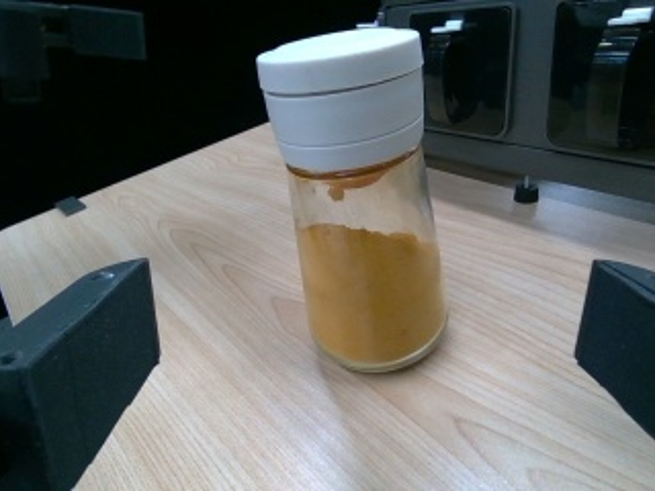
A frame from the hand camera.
The surface at (250, 356) vs the jar @ (361, 205): how much deeper into the scene is the first? Answer: The gap is 2.4 inches.
From the camera's point of view, is the surface at (170, 371) or the surface at (391, 369) farther away? Answer: The surface at (170, 371).
Can you see whether the surface at (635, 136) or the surface at (91, 242) is farther from the camera? Answer: The farther one is the surface at (91, 242).
What's the z-distance of the surface at (496, 56) from the camera? Answer: Somewhere near 10.4 inches.
Straight-line distance, the surface at (635, 136) to the jar @ (361, 205)? Answer: About 6.4 inches, straight-line.
Range to the surface at (70, 258)? Answer: Roughly 13.9 inches.
Tell me how far it is between the surface at (496, 56) and the surface at (250, 356). Answer: About 8.7 inches, straight-line.
